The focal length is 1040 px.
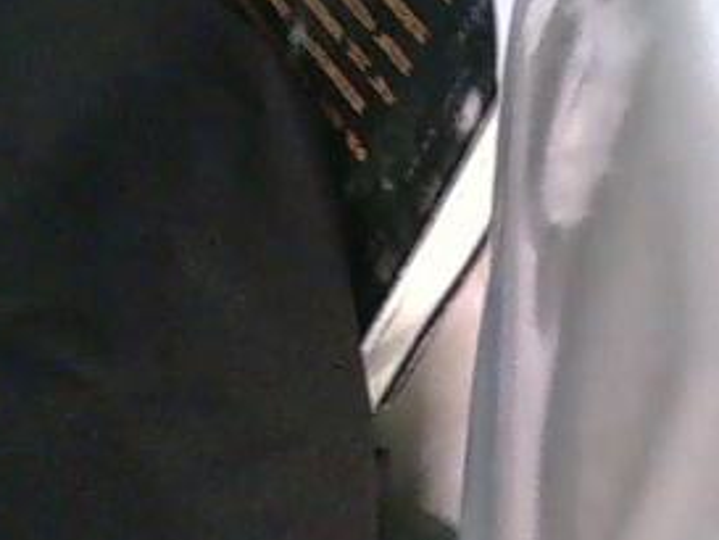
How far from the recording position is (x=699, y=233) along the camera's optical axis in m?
0.172

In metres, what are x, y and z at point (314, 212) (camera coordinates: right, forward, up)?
(-0.008, 0.215, 0.011)

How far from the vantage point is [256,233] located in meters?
0.212

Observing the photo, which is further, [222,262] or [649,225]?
[222,262]

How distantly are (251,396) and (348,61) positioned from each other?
0.068 meters

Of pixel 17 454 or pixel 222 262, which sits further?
pixel 222 262

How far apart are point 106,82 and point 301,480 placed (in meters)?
0.084

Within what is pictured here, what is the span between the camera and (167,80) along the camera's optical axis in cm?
21.6

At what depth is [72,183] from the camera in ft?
0.652

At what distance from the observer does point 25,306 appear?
0.187m

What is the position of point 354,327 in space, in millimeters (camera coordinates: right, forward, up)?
(-1, 214, -12)

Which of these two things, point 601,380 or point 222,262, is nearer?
point 601,380

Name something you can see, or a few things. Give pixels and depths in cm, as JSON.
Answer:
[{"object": "thin translucent white packet", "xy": [585, 372], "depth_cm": 17.9}]

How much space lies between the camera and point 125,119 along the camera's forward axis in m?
0.208

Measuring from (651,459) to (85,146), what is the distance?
11.9cm

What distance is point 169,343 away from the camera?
0.651ft

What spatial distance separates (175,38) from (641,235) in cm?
10.3

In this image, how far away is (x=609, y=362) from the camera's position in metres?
0.180
